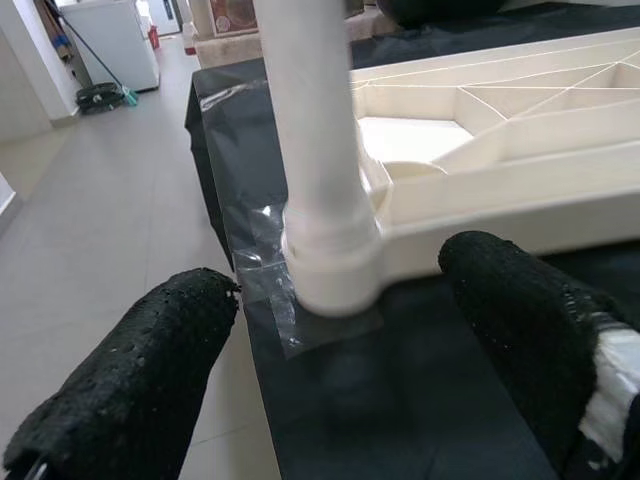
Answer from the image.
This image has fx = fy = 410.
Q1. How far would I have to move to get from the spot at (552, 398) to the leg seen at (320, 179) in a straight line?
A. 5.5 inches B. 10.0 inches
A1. A

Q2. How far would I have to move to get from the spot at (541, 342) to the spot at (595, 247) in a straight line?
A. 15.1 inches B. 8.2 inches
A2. B

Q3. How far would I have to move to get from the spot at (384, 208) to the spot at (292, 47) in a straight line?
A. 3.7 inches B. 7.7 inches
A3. A

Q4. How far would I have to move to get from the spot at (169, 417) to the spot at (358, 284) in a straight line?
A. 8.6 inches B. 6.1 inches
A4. B

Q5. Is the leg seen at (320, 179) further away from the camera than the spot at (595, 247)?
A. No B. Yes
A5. A

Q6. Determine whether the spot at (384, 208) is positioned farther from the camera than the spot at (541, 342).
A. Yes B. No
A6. A

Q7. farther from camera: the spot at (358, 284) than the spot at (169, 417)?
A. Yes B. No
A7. A

